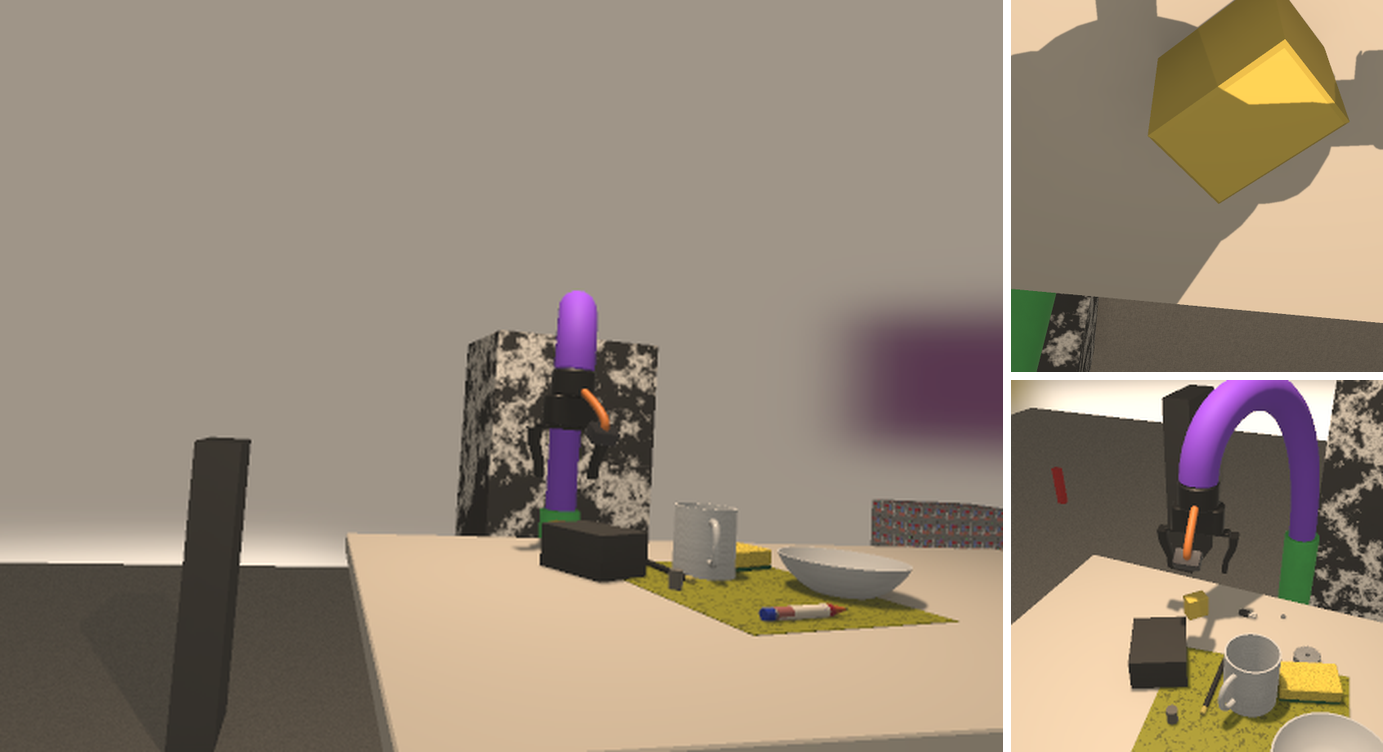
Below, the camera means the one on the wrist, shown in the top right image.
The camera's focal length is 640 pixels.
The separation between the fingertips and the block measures 0.073 meters.
